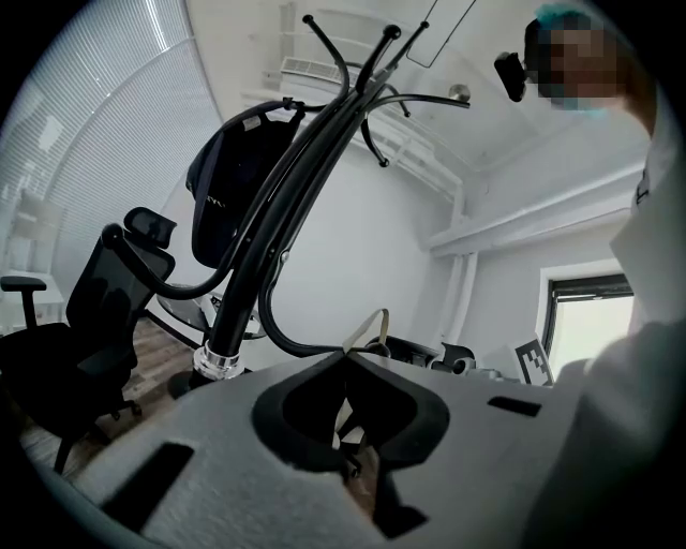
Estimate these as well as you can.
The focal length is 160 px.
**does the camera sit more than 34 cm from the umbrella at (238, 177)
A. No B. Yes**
A

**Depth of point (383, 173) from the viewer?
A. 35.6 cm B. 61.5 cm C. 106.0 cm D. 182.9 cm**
D

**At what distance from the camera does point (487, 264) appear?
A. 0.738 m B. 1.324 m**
B

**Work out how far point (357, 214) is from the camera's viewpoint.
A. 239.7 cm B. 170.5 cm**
B

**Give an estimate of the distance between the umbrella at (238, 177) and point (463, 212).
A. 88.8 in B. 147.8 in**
A

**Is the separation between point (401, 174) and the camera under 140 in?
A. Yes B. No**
A

